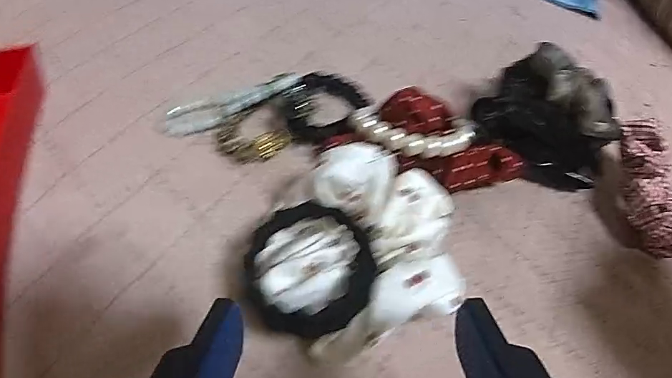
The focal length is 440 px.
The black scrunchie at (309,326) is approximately 50 mm in width.
